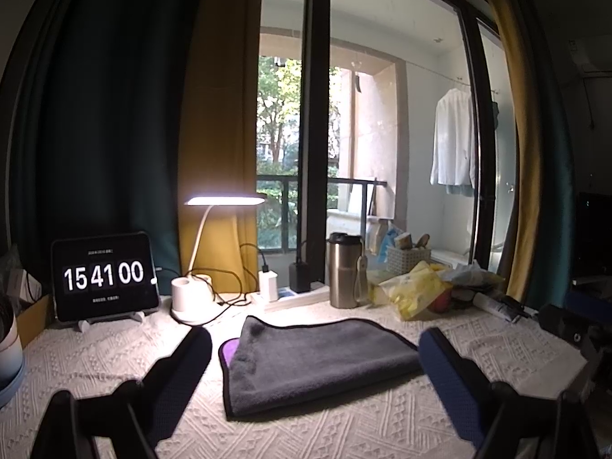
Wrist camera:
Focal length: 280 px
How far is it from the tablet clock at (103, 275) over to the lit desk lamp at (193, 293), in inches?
Around 8.3 in.
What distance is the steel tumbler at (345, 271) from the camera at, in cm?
Around 59.6 cm.
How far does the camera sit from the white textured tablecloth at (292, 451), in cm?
Around 23.5 cm.
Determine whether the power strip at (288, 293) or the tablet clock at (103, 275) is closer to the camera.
The tablet clock.
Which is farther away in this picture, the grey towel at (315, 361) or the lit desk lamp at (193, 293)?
The lit desk lamp.
